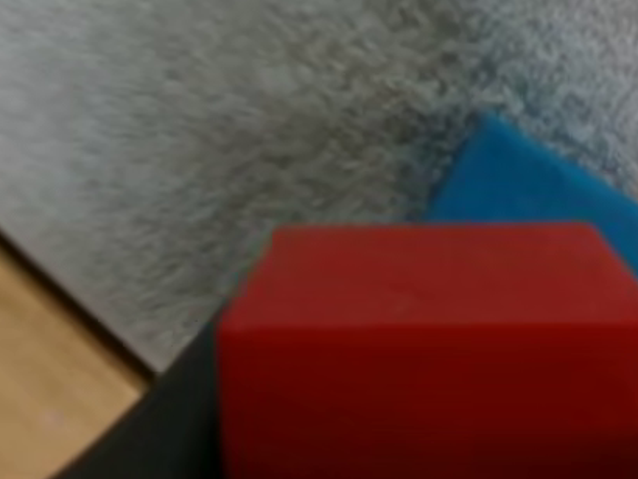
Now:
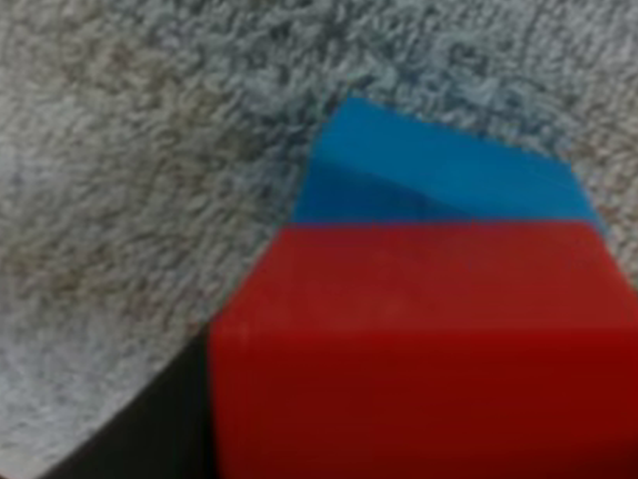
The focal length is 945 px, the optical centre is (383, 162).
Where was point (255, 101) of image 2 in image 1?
[418, 102]
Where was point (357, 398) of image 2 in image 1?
moved
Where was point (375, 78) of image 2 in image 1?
[507, 105]
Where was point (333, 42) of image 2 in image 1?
[484, 73]
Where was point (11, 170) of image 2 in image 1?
[226, 110]
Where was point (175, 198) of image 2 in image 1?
[337, 158]
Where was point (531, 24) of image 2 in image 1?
[627, 94]
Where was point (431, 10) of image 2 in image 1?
[560, 68]
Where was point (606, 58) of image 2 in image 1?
out of view
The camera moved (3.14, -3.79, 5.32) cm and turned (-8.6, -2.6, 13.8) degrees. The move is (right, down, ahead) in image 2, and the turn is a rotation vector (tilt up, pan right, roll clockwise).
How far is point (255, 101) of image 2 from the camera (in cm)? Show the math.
In image 1: (418, 102)
Lens distortion: small
Without the rotation = (418, 102) rotated by (8.6, 2.6, -13.8) degrees = (429, -54)
Shift in x = 429 − 255 = 174 px
Pixels from centre = 429 − 383 = 46 px
Depth = (focal length × move right − pixels from centre × move ahead) / shift = (945 × 3.14 − 46 × 5.32) / 174 = (2967.3 − 244.72) / 174 = 2722.58 / 174 = 15.6 cm
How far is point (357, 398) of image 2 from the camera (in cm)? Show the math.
In image 1: it moved, so can't triangulate
Depth by eye ≈ 8.9 cm
